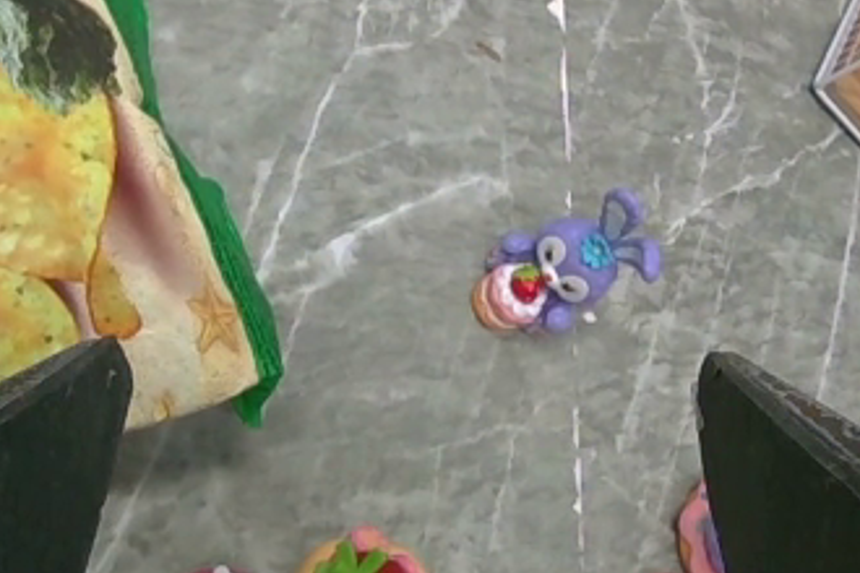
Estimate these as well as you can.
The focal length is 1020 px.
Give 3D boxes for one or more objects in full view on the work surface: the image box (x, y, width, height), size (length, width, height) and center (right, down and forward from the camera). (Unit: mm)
1. purple rabbit figurine: [472, 188, 190, 145]; [47, 39, 78]; [51, -7, 409] mm

